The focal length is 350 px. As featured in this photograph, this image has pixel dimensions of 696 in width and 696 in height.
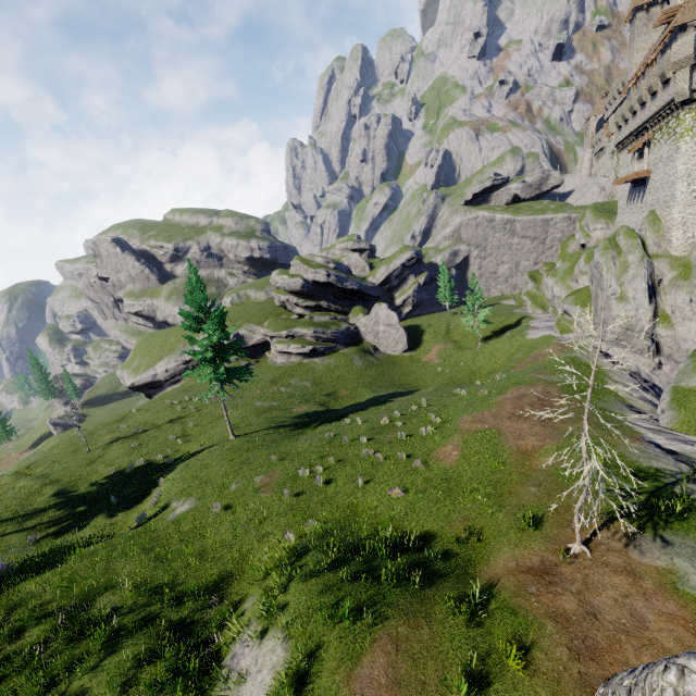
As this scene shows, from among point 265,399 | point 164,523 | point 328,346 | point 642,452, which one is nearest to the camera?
point 642,452

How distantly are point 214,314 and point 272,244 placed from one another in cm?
5269

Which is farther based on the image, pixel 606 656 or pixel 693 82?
pixel 693 82

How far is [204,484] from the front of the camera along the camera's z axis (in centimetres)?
2314

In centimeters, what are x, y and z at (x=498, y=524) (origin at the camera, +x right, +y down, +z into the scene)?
(625, 733, 1443)

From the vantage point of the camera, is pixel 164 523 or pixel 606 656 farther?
pixel 164 523

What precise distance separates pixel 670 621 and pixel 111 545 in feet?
76.2

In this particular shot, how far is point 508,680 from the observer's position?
339 inches

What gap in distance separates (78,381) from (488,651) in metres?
94.2

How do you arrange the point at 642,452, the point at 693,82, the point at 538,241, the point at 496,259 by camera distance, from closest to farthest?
the point at 642,452 < the point at 693,82 < the point at 538,241 < the point at 496,259

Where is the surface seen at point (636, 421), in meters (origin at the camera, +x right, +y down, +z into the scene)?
(16.94, 4.31, 20.42)

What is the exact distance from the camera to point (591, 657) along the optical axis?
8734 mm

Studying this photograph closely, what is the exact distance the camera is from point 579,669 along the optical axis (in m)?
8.55

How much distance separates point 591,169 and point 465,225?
30031mm

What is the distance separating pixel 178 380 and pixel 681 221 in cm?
6420

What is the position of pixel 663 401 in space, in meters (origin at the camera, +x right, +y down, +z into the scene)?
(18.88, 3.22, 20.80)

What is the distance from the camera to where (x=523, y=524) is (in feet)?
44.3

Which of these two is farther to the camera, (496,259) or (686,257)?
(496,259)

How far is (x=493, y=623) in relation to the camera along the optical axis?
9883 mm

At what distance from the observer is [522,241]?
65375mm

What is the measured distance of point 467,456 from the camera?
64.3 ft

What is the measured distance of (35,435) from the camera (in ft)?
227

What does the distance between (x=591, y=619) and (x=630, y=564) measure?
8.31 ft
